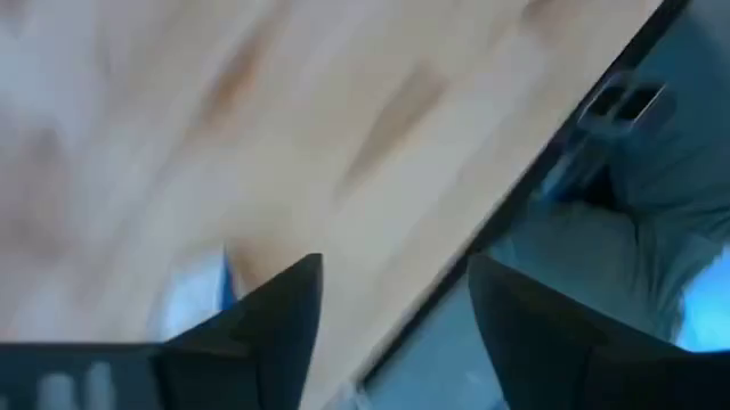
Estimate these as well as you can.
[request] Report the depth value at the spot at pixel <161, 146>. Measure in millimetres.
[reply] 218 millimetres
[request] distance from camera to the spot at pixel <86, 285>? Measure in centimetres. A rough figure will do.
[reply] 23 centimetres
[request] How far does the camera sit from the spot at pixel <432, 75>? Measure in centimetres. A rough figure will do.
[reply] 26 centimetres
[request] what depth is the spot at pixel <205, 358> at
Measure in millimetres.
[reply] 43 millimetres
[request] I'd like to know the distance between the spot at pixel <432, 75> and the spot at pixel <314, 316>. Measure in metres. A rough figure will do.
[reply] 0.21 metres
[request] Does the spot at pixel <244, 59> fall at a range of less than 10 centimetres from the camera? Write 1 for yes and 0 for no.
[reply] 0
